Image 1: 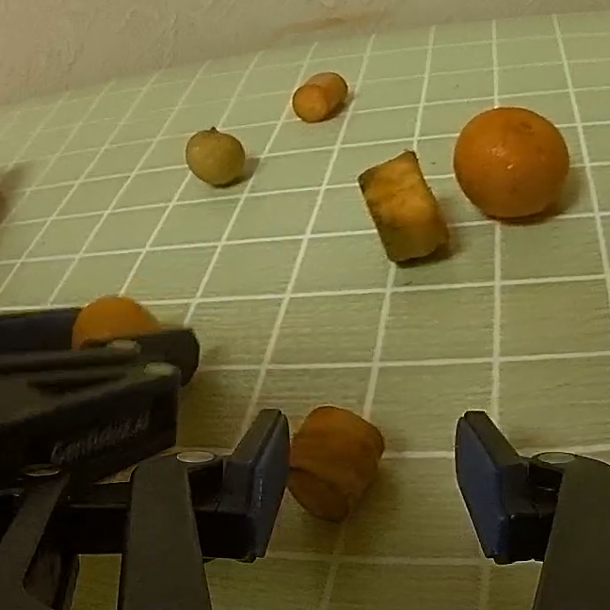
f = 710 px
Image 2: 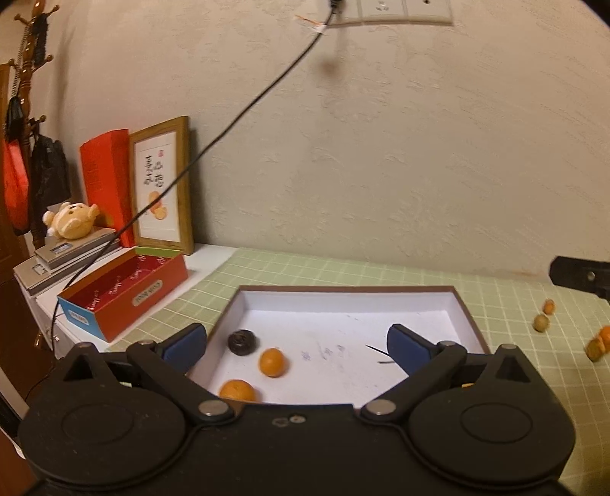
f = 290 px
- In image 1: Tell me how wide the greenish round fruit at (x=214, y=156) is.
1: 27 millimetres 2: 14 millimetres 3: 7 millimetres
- 1: 27 millimetres
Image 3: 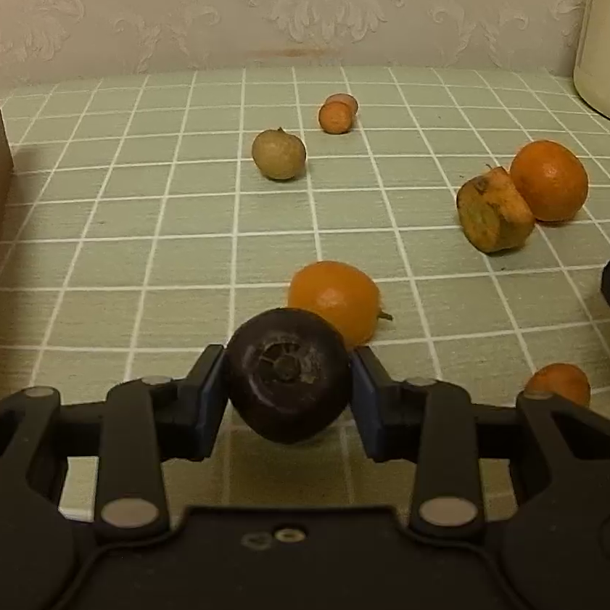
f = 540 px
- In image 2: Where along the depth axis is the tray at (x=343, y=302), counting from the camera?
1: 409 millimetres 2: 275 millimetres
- 1: 409 millimetres
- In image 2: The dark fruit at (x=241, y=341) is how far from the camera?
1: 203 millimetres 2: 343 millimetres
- 2: 343 millimetres
